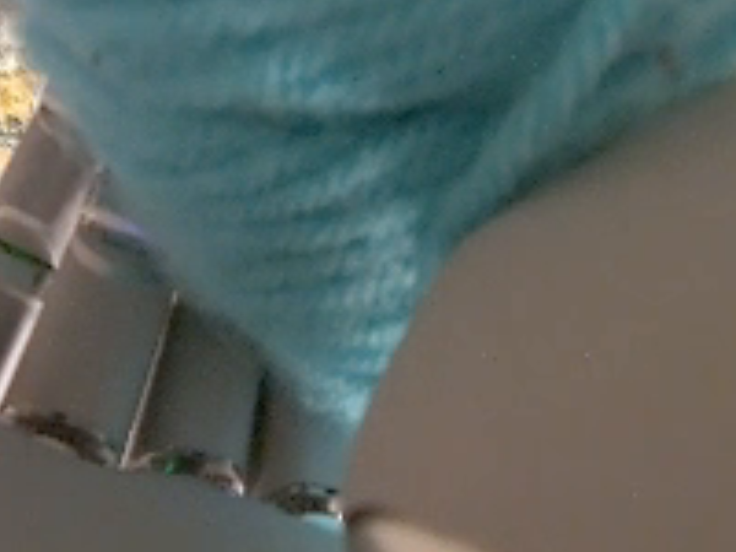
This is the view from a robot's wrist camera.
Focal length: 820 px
(1) How far is point (86, 340) from where the picture was taken?
Solution: 0.098 m
(2) point (5, 123) further from lens than point (160, 358)
Solution: yes
(3) I need to know: is point (193, 377) over 0.07 m from the camera?
Solution: yes
(4) Between point (86, 340) and point (193, 377), how far is it?
Solution: 0.014 m
